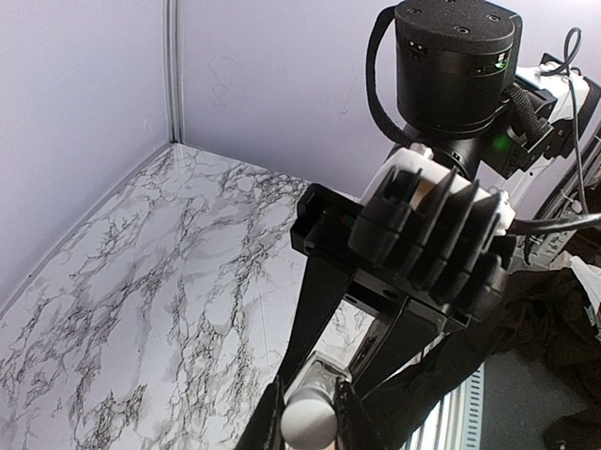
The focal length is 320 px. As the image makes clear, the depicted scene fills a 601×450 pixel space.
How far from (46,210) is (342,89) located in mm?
661

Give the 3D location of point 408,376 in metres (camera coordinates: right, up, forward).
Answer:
(0.154, -0.220, 0.430)

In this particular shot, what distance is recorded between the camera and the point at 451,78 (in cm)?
11.8

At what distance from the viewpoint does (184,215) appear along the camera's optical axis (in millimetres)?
618

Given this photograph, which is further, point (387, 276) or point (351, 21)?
point (351, 21)

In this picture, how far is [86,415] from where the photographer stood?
0.324 m

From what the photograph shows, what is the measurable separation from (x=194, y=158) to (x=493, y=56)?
0.750 meters

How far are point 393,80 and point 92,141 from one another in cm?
64.6

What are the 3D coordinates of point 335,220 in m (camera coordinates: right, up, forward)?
(0.013, 0.005, 0.141)

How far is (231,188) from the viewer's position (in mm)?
696

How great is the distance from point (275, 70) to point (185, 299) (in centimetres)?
51.6

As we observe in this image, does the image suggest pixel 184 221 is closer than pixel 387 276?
No

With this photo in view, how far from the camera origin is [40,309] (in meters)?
0.411

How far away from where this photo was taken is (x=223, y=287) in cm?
51.9

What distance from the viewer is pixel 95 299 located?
0.452 meters

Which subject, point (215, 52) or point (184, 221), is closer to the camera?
point (184, 221)

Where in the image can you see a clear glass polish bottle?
(329,379)

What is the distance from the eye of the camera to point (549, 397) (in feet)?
1.409
